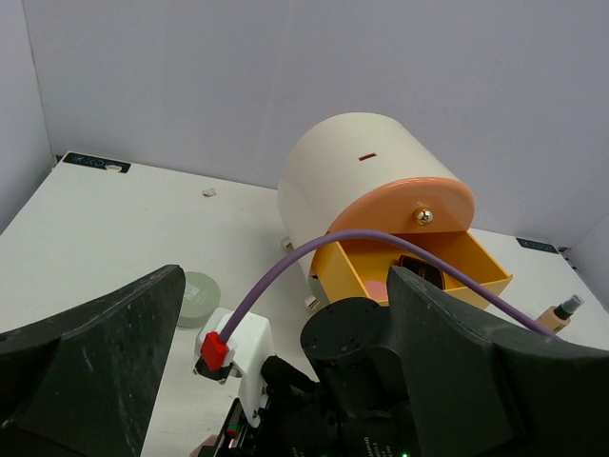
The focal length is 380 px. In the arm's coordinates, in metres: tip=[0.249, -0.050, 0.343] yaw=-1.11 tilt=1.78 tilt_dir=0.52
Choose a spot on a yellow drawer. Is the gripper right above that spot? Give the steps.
Yellow drawer: at (349, 267)
Where the gripper would land: (219, 447)
Error right in the picture ≈ 0.107 m
Error up in the picture ≈ 0.186 m
Picture right, in the arm's axes = (cos(yaw), sin(yaw)) = (cos(-1.11), sin(-1.11)) = (0.445, -0.896)
Picture up, in the arm's axes = (-sin(yaw), cos(yaw)) = (0.896, 0.445)
Move = error right × picture right + error up × picture up = 0.107 × (0.445, -0.896) + 0.186 × (0.896, 0.445) = (0.214, -0.013) m
Target = tip + move = (0.249, -0.050) + (0.214, -0.013) = (0.463, -0.063) m
Length of the move = √(0.214² + (-0.013)²) = 0.214 m
Lined up (within 0.02 m)? 0.214 ≥ 0.02, so no
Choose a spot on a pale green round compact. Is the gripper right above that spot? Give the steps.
Pale green round compact: at (202, 292)
Where the gripper would land: (219, 447)
Error right in the picture ≈ -0.044 m
Error up in the picture ≈ 0.235 m
Picture right, in the arm's axes = (cos(yaw), sin(yaw)) = (cos(-1.11), sin(-1.11)) = (0.445, -0.896)
Picture up, in the arm's axes = (-sin(yaw), cos(yaw)) = (0.896, 0.445)
Move = error right × picture right + error up × picture up = -0.044 × (0.445, -0.896) + 0.235 × (0.896, 0.445) = (0.191, 0.144) m
Target = tip + move = (0.249, -0.050) + (0.191, 0.144) = (0.440, 0.094) m
Length of the move = √(0.191² + 0.144²) = 0.239 m
Lined up (within 0.02 m)? 0.239 ≥ 0.02, so no
